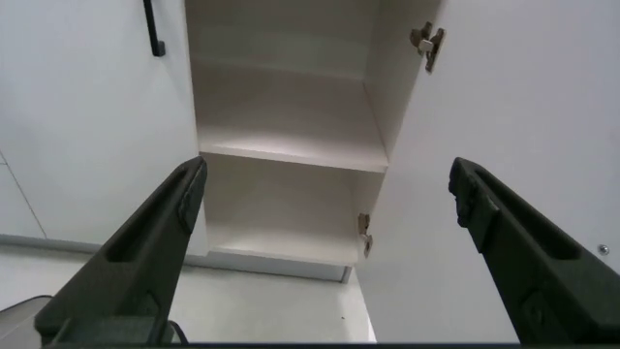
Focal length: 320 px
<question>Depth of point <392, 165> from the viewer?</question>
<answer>23.1 inches</answer>
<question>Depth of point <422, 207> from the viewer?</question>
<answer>18.8 inches</answer>
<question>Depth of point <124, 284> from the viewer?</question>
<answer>2.7 inches</answer>
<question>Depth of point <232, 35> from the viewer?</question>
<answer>35.5 inches</answer>
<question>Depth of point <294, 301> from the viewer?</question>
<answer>31.0 inches</answer>
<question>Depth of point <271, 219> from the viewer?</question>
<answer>31.9 inches</answer>
